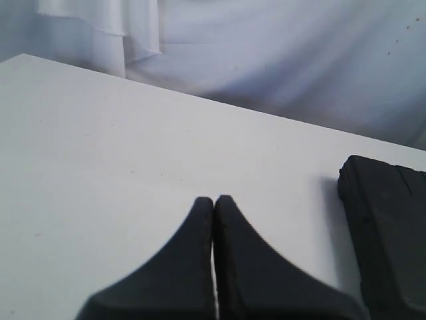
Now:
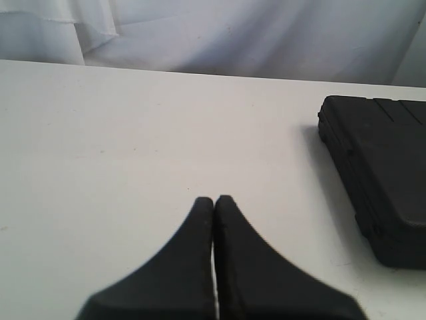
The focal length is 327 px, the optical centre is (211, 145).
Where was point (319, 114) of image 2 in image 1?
[340, 170]
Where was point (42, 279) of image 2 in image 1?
[64, 290]
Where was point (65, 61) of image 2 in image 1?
[108, 71]
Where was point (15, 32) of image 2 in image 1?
[67, 35]
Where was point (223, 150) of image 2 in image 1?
[243, 190]
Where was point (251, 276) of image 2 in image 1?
on the gripper
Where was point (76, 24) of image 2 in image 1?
[124, 37]
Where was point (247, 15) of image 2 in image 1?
[286, 55]
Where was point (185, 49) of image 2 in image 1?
[220, 77]
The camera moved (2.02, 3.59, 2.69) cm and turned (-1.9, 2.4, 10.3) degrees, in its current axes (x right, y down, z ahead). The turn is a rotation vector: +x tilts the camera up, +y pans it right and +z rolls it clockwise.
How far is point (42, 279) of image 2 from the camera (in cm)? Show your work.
In image 1: (64, 290)
Lens distortion: small
With the camera's turn undone = (64, 290) rotated by (1.9, -2.4, -10.3) degrees = (77, 305)
Parallax in x = 77 - 42 = 35 px
Pixels from centre = 77 - 211 = -134 px
Depth = (focal length · move right - pixels from centre · move ahead) / parallax = (327 · 2.02 - (-134) · 2.69) / 35 = (660.54 - (-360.46)) / 35 = 1021 / 35 = 29.2 cm
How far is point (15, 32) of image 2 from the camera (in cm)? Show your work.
In image 1: (67, 35)
Lens distortion: small
With the camera's turn undone = (67, 35) rotated by (1.9, -2.4, -10.3) degrees = (30, 50)
Parallax in y = 50 - 32 = 18 px
Pixels from centre = 50 - 145 = -95 px
Depth = (focal length · move down - pixels from centre · move ahead) / parallax = (327 · 3.59 - (-95) · 2.69) / 18 = (1173.93 - (-255.55)) / 18 = 1429.48 / 18 = 79.4 cm
